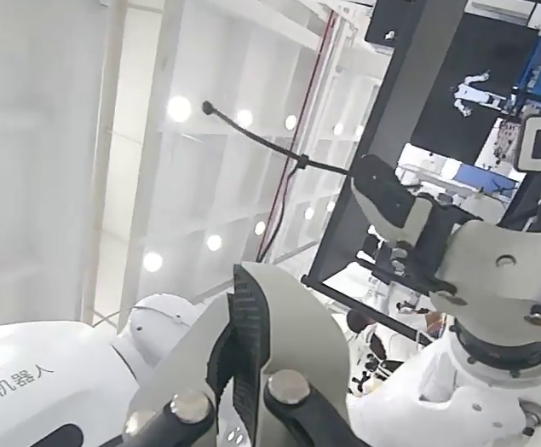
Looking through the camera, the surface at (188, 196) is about 3.95 meters away.
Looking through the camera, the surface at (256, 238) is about 5.40 meters away.
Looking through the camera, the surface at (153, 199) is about 3.59 meters away.
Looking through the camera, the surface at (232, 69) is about 3.85 meters away.
